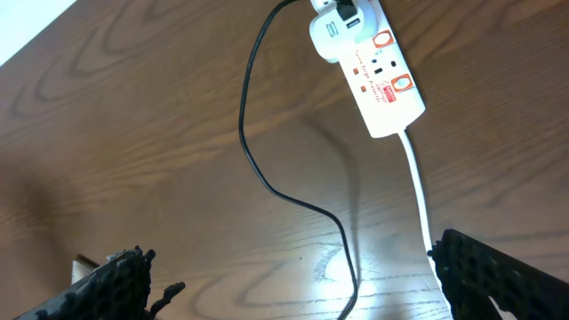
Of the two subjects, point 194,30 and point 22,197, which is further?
point 22,197

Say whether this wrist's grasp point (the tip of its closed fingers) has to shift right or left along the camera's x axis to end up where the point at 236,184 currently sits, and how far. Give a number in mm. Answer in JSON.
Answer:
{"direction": "left", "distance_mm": 68}

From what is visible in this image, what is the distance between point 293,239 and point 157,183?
0.805 ft

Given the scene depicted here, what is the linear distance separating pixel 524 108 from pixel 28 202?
2.819 feet

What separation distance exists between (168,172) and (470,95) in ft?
1.42

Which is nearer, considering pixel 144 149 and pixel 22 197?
pixel 144 149

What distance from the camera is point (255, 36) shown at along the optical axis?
0.40 meters

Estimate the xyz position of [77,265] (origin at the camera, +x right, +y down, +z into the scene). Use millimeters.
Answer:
(-396, 208, 555)

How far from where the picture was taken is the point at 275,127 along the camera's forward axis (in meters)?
0.40

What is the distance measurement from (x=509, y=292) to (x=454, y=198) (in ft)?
1.01

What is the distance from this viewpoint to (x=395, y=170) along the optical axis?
351 mm

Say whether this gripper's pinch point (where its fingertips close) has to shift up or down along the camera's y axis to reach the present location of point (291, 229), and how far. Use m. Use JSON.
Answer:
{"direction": "down", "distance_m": 0.065}

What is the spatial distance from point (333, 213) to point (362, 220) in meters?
0.04

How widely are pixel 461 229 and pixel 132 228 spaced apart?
1.655 ft

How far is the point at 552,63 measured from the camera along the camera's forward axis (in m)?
0.29

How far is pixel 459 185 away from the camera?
32.9cm

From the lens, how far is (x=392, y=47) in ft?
1.06

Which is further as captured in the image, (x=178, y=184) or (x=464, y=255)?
(x=178, y=184)

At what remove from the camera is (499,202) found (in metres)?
0.32

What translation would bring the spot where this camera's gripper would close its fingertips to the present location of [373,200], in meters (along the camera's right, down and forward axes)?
(0.116, 0.018, 0.268)

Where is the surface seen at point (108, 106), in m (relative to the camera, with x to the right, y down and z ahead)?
(-0.302, -0.091, 0.500)

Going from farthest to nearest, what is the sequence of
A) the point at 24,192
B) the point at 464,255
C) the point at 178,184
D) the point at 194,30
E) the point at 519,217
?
the point at 24,192, the point at 178,184, the point at 194,30, the point at 519,217, the point at 464,255

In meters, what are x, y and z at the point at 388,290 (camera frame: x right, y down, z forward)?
(0.136, 0.169, 0.367)

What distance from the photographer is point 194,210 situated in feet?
1.50

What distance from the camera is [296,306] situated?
16.26 inches

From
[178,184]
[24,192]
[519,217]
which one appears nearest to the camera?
[519,217]

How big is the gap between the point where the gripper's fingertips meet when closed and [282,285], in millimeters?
356
